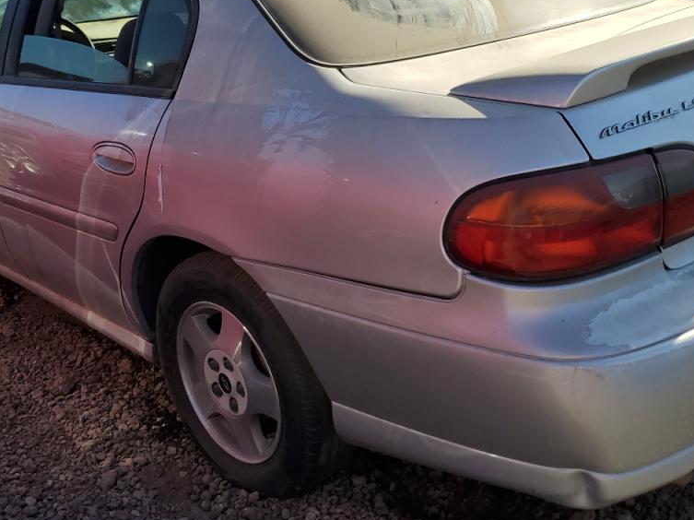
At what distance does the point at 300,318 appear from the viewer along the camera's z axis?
2.19 metres

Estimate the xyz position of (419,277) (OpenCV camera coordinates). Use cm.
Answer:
(15, 4, 190)

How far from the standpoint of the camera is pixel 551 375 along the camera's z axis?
178 cm

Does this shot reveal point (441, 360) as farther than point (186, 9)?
No

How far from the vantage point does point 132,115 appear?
2571 millimetres

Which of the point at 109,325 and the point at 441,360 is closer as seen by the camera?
the point at 441,360

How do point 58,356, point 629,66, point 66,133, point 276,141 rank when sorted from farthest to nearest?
point 58,356
point 66,133
point 276,141
point 629,66

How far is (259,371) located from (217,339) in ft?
0.55

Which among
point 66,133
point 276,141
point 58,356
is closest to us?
point 276,141

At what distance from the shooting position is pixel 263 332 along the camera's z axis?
91.5 inches

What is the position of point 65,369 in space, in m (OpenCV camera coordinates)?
(-1.04, 0.40, 3.46)

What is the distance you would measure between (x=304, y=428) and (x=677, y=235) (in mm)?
1033

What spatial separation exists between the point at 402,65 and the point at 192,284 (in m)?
0.83

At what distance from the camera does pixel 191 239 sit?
2422 millimetres

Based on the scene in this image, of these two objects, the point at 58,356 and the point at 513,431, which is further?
the point at 58,356

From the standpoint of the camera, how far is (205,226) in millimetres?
2340

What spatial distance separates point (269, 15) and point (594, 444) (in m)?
1.27

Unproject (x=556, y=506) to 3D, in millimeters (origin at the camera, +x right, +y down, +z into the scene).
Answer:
(557, 654, 2485)

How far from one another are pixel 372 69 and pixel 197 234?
63 centimetres

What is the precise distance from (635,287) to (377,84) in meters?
0.72

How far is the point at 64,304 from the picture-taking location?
326cm

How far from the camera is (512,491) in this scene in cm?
255

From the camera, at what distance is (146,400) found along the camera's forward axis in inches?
126
